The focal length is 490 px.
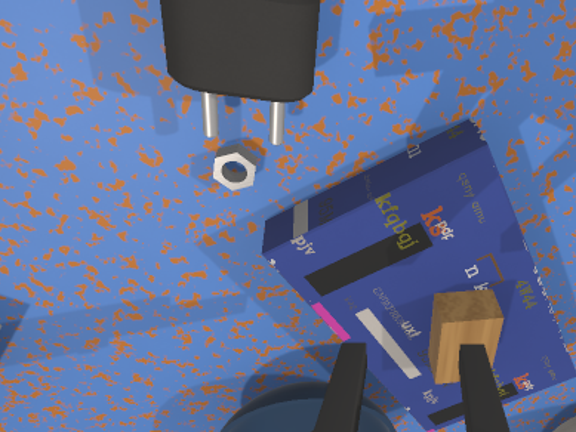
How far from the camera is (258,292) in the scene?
0.708ft

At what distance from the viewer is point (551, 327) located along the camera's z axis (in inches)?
7.56

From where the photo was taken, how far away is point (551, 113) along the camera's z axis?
161 millimetres

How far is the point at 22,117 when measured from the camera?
0.583ft

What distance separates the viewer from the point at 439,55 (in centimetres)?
15.4

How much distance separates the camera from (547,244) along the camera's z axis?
193mm

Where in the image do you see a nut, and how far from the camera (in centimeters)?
[233,176], 18.1 centimeters

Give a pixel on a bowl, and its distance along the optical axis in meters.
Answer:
[296,425], 0.267 meters

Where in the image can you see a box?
(418, 252)

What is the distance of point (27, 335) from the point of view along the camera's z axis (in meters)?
0.235

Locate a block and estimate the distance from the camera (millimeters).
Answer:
(462, 326), 170 millimeters

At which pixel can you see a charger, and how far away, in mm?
(239, 36), 133 mm
